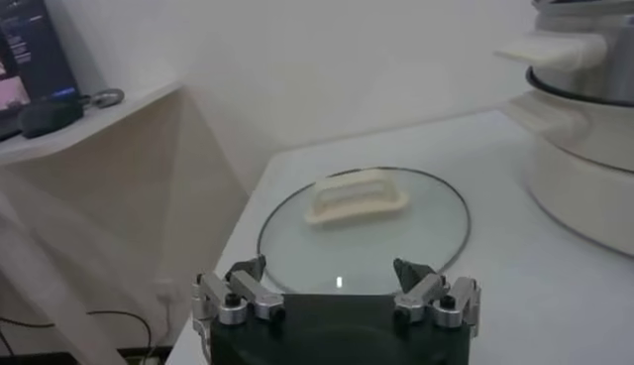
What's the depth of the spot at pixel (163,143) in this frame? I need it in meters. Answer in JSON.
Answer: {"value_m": 0.757}
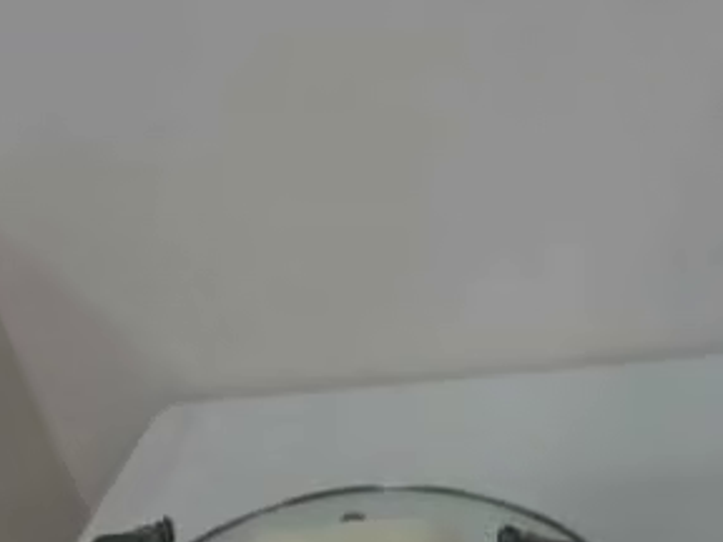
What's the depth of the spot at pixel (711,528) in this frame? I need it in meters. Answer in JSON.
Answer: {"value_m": 0.443}
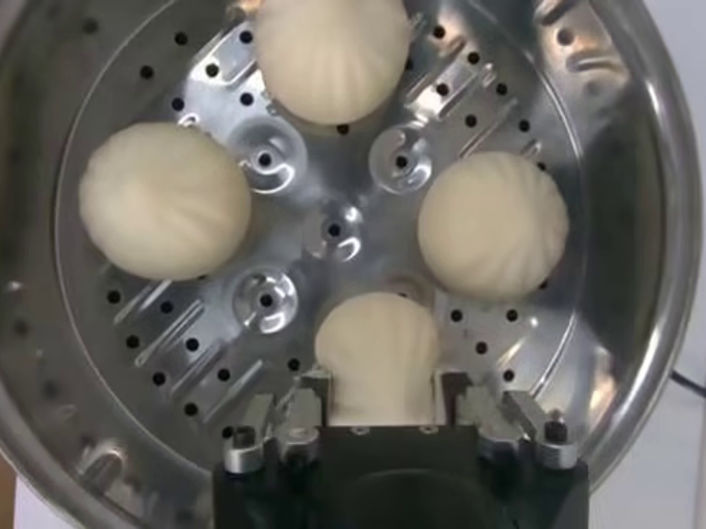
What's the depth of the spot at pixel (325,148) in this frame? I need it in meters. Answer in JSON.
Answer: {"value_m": 0.247}
